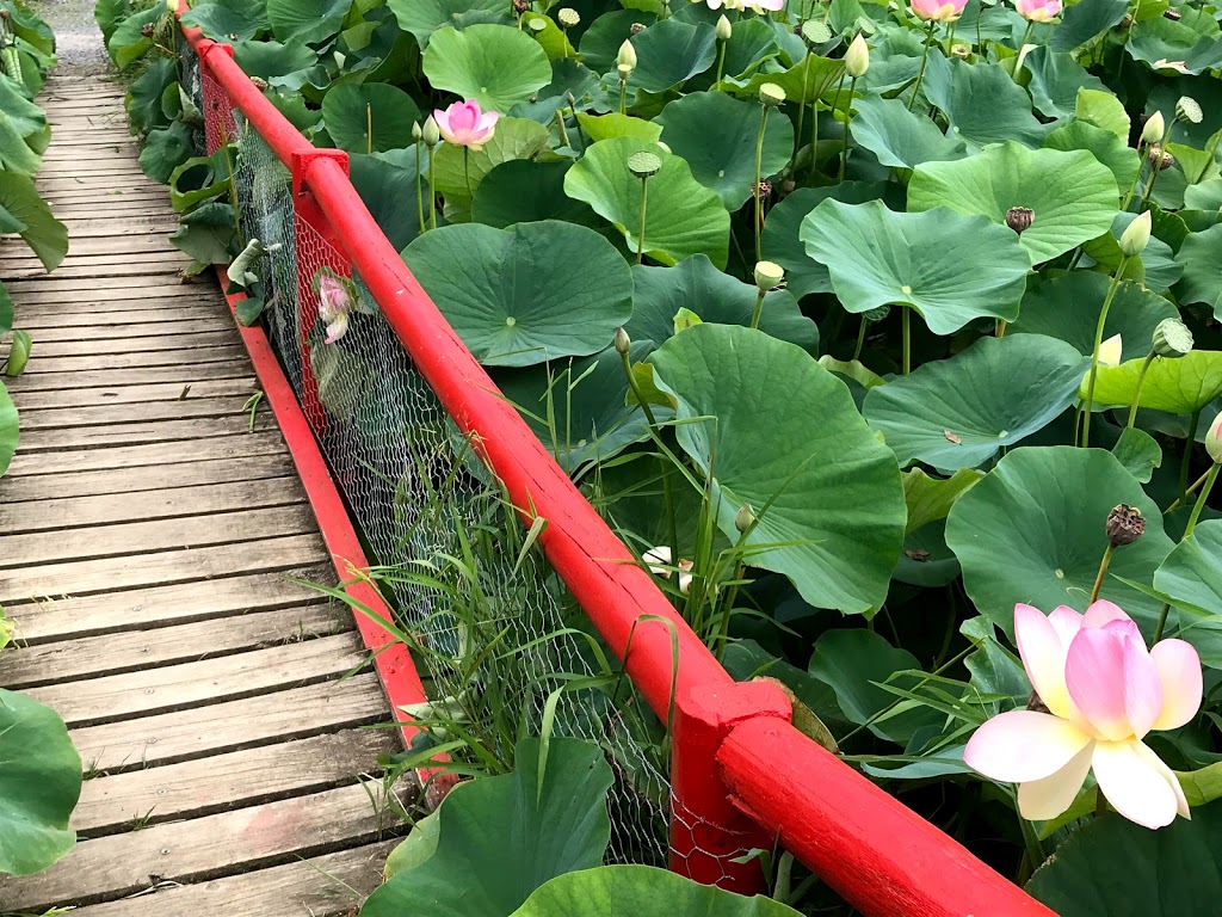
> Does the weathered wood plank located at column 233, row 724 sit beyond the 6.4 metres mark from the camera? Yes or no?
No.
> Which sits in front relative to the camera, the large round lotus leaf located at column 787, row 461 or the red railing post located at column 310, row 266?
The large round lotus leaf.
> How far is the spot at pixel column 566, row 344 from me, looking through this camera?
3.08 metres.
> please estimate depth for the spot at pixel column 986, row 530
2.54 metres.
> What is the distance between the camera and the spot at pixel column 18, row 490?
3.91 metres.
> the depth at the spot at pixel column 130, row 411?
4.31 metres.
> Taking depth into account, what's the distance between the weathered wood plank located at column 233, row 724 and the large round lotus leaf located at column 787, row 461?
1.29 metres.
